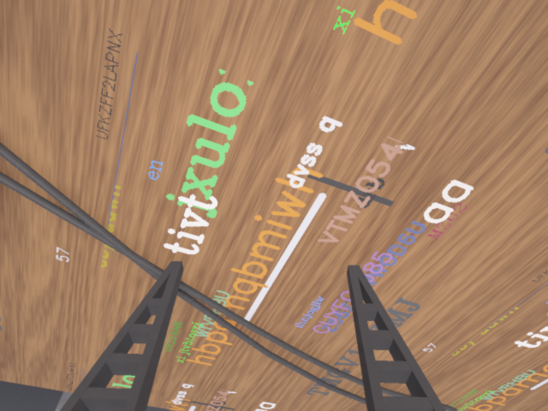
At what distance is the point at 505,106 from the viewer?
0.110 m

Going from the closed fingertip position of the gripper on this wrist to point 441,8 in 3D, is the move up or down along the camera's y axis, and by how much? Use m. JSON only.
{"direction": "up", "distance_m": 0.076}

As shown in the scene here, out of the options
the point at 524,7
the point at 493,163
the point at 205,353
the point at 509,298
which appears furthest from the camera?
the point at 205,353

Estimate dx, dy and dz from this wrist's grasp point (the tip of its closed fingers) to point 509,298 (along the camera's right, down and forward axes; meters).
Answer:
(0.111, 0.017, 0.017)

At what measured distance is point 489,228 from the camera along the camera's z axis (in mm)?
140

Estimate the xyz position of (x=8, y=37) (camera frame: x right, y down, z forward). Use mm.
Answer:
(-71, -45, 98)

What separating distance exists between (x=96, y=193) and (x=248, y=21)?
79mm

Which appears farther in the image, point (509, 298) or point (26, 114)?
point (509, 298)

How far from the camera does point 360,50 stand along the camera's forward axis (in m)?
0.100

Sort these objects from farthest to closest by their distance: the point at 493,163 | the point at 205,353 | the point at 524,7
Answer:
the point at 205,353, the point at 493,163, the point at 524,7

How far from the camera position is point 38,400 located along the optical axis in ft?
6.916

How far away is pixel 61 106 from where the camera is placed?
11.0 centimetres

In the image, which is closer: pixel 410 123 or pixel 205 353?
pixel 410 123

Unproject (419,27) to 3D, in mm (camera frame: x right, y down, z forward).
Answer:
(38, -47, 97)

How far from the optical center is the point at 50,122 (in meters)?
0.113

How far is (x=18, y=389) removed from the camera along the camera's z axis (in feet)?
6.646

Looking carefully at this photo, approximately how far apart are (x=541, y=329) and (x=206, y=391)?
0.185 meters

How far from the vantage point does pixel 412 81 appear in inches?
4.15

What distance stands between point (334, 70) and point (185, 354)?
16.3 centimetres

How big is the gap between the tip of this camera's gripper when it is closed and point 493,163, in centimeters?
9.1

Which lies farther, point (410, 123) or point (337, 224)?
point (337, 224)

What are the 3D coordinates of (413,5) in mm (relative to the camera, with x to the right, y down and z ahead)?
(36, -51, 93)

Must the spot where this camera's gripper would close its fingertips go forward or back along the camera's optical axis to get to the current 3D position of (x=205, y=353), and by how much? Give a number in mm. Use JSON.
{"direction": "forward", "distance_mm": 45}

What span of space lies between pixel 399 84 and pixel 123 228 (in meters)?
0.109

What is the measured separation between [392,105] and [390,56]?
1.5cm

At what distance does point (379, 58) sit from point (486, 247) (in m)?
0.092

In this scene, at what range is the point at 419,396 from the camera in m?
0.109
